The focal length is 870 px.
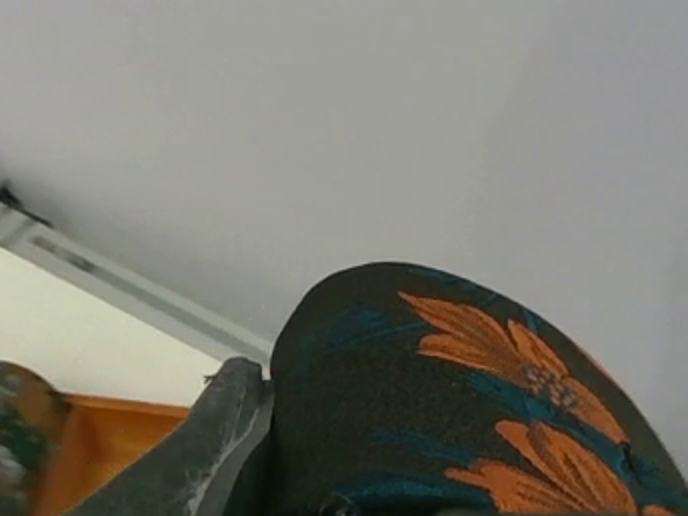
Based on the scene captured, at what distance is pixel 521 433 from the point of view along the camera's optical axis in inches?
4.41

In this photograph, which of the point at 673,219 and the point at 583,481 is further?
the point at 673,219

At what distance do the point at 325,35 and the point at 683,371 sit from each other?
236 millimetres

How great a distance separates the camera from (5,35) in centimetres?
56.8

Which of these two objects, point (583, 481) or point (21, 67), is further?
point (21, 67)

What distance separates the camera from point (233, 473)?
3.52 inches

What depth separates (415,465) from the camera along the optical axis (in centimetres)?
9.5

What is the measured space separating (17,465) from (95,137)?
244 millimetres

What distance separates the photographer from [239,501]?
0.09m

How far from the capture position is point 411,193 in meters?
0.45

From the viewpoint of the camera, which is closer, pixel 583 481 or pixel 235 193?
pixel 583 481

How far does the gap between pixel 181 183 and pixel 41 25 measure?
0.433ft

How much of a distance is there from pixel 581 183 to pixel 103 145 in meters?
0.34

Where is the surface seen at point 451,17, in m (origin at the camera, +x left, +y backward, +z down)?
(-0.044, -0.364, -0.100)

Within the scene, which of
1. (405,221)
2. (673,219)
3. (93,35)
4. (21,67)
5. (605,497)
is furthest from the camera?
(21,67)

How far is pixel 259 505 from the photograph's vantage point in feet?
0.31

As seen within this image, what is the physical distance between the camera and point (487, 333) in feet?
0.45

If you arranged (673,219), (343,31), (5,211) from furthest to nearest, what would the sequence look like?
(5,211)
(343,31)
(673,219)

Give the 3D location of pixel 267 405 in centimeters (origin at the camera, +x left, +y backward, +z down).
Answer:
(1.1, -12.0, 2.0)

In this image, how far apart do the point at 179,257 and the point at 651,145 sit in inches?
14.91

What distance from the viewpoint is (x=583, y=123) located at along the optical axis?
0.36 m

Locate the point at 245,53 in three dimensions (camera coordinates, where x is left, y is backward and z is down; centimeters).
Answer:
(5.2, -44.8, -10.6)

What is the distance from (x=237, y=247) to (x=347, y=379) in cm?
46.9
